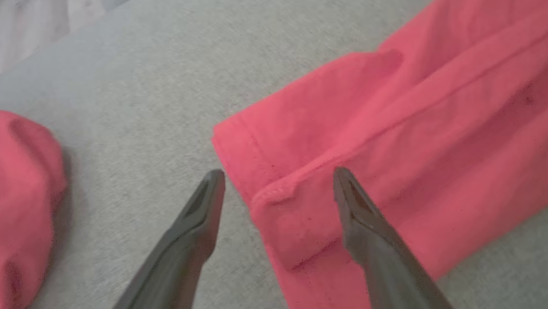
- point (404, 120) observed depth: 5.0 inches
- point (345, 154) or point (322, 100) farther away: point (322, 100)
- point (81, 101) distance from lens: 8.7 inches
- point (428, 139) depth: 5.0 inches
